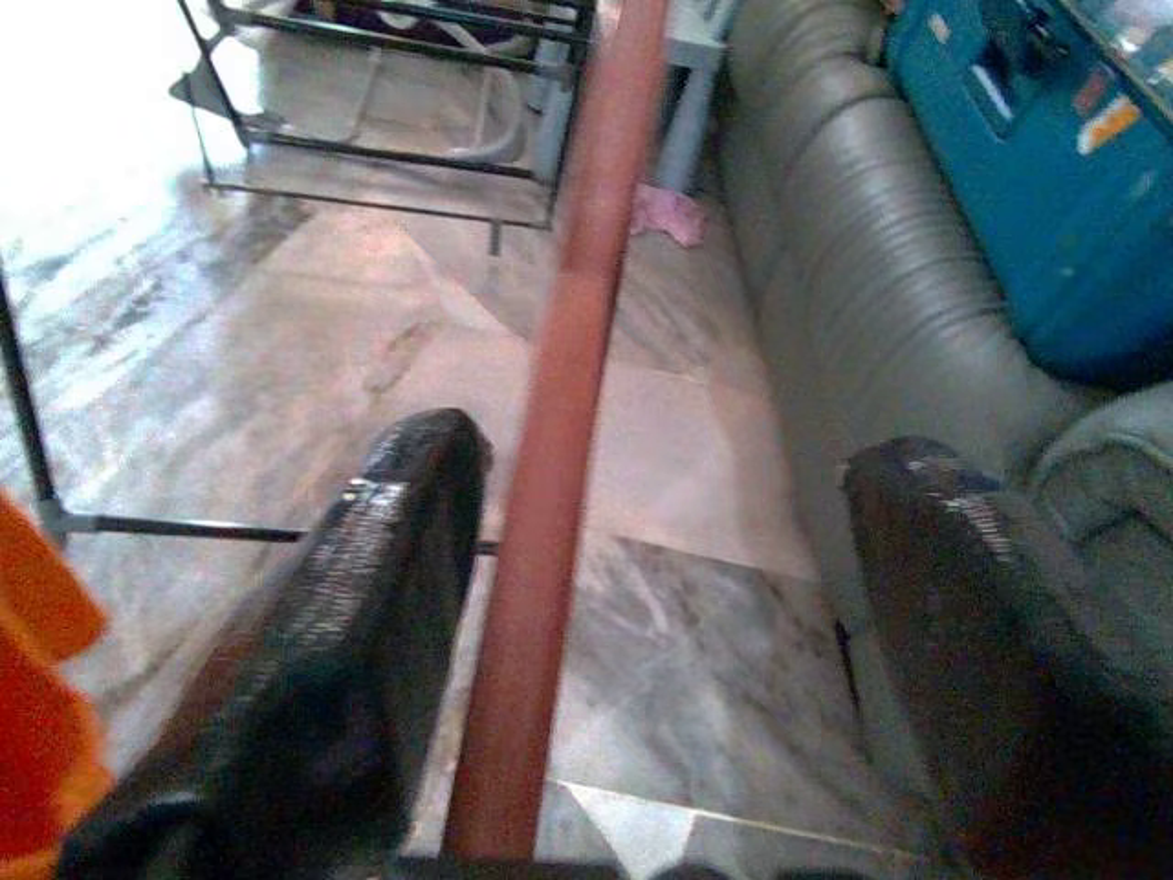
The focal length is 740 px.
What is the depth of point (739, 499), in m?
1.03
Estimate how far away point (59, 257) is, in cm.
104.0
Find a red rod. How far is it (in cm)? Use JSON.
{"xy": [495, 807], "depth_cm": 8.5}
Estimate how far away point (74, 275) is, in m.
1.03
